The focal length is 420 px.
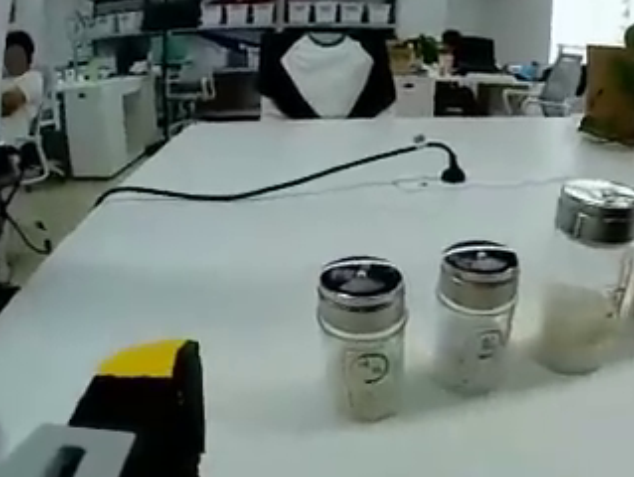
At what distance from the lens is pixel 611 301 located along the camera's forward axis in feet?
0.656

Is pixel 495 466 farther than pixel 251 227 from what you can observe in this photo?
No

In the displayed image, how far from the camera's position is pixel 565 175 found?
0.601 m

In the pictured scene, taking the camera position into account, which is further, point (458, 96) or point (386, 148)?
point (458, 96)

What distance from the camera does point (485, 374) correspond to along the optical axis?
8.97 inches

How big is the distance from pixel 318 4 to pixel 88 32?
3.133 metres

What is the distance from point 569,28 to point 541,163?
365.0 cm

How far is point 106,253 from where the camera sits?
0.423 m

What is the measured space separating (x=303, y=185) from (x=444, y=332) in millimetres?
413

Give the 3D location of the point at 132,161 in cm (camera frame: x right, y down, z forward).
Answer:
(-170.5, -59.1, 348.3)

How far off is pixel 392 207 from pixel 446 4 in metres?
5.063

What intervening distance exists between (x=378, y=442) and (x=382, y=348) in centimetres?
5.9

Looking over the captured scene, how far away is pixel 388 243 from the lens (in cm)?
43.3

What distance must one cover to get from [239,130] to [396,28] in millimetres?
4258

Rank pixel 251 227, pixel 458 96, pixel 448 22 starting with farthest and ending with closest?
pixel 448 22, pixel 458 96, pixel 251 227

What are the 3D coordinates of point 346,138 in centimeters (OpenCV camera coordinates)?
(6.4, -22.1, 90.6)

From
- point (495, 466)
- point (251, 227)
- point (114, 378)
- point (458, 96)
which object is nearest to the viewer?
point (114, 378)

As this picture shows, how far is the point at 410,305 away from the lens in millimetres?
329

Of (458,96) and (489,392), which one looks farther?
(458,96)

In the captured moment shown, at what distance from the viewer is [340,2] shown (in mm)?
4414

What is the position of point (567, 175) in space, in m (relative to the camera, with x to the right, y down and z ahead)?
(0.415, -0.096, 0.600)

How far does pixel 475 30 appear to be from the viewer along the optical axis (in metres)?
4.649

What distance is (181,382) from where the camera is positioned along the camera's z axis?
9.4 cm
